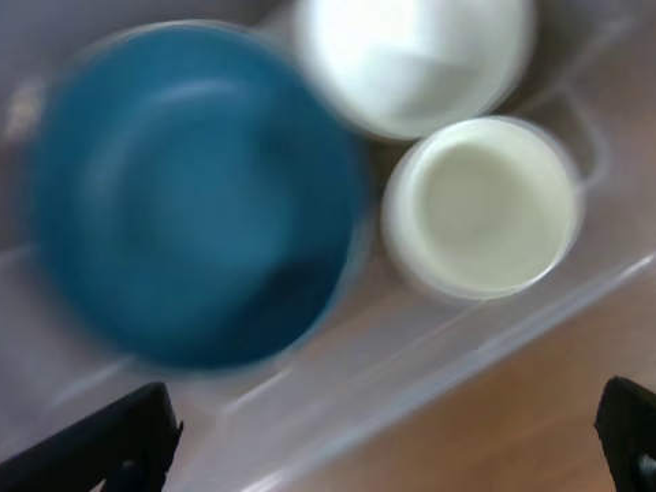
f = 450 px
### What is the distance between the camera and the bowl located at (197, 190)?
30.5 centimeters.

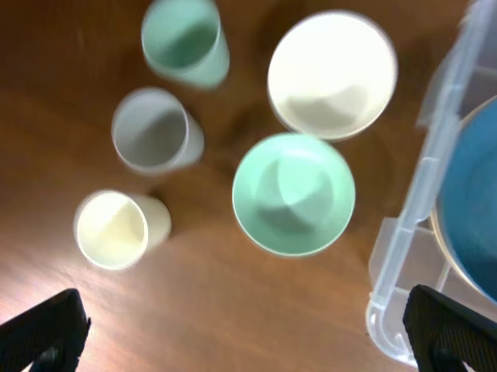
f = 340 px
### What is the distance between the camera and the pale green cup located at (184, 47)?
37.7 centimeters.

